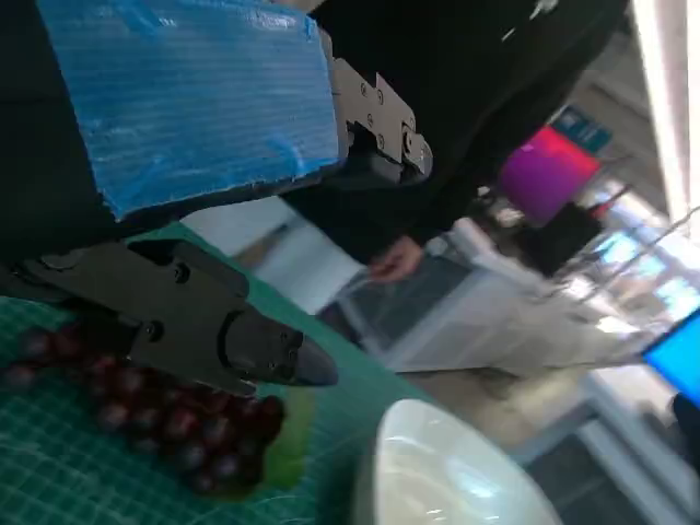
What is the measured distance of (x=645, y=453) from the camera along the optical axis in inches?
45.18

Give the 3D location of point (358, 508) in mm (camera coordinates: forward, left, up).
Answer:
(300, -7, -171)

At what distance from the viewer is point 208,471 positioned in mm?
241

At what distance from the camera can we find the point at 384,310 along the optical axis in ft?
6.70

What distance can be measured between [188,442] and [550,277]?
2209 mm

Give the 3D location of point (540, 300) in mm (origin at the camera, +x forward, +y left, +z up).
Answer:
(2328, -1047, -191)

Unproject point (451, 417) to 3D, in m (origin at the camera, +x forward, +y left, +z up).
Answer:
(0.409, -0.098, -0.146)

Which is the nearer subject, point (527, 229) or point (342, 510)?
point (342, 510)

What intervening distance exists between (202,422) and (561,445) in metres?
1.52

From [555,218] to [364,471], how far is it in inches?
83.26

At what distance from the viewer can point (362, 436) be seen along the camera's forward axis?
40.4 cm

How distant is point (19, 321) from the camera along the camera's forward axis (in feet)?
0.84

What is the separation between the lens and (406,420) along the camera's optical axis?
378mm

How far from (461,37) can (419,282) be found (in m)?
1.46

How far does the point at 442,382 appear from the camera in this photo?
231.8 centimetres

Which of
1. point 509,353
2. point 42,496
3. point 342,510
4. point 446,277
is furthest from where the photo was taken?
point 509,353

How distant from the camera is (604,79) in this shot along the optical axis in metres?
4.34

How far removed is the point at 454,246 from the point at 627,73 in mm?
3924

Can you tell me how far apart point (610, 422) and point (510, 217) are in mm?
1311

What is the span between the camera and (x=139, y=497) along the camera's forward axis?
231mm

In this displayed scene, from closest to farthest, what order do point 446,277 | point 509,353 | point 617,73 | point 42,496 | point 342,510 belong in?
point 42,496 < point 342,510 < point 446,277 < point 509,353 < point 617,73

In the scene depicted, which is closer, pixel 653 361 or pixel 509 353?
pixel 653 361

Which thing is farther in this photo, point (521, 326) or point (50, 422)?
point (521, 326)
